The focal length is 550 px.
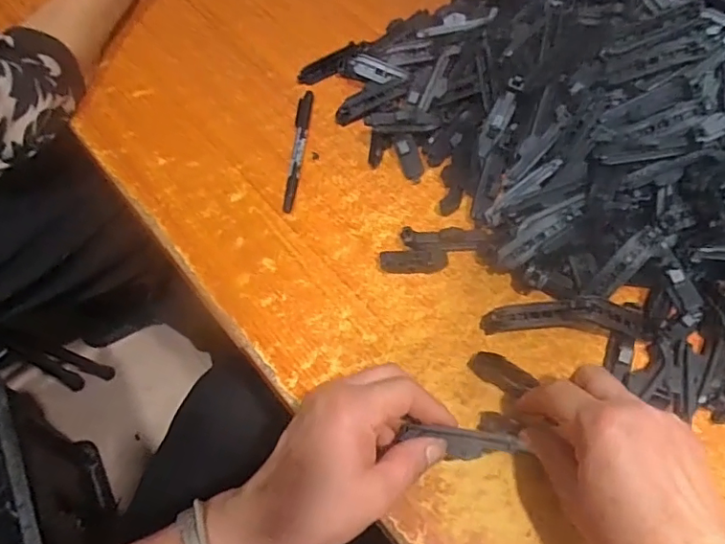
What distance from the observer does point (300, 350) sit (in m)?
0.40

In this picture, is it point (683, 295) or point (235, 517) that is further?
point (683, 295)

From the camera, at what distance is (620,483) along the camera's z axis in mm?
274

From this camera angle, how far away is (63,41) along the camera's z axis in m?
0.49

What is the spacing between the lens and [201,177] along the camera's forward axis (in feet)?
1.58

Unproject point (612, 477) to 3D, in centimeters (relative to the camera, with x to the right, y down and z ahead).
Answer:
(12.4, 10.2, 27.6)

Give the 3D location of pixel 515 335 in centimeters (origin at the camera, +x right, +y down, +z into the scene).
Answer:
(11.6, 4.8, 41.8)

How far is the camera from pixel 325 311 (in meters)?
0.42

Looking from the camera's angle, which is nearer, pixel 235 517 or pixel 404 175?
pixel 235 517

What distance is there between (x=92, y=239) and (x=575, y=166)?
0.51 meters

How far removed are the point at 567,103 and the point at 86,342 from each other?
891 millimetres

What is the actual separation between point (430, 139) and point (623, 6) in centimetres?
19.1

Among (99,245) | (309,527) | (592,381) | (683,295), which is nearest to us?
(309,527)

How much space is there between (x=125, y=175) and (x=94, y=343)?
62.9 cm

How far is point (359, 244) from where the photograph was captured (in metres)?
0.45

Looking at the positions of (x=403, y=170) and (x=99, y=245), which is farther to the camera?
(x=99, y=245)

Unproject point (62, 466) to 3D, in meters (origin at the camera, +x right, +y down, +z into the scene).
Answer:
(-0.455, 0.296, 0.841)

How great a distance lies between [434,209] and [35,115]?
351 millimetres

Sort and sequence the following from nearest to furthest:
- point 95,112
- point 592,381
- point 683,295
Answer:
point 592,381 < point 683,295 < point 95,112

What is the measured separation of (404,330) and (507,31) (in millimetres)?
286

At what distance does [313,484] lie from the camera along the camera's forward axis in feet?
0.95

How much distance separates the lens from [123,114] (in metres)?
0.52

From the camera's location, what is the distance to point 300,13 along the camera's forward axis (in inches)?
24.08
